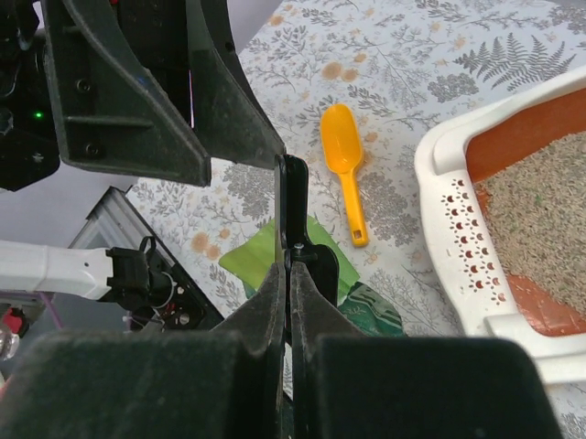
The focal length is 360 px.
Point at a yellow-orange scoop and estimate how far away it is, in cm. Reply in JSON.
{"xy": [341, 139], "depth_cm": 55.0}
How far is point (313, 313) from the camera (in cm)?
9.1
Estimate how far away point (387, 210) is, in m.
0.539
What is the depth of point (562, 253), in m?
0.410
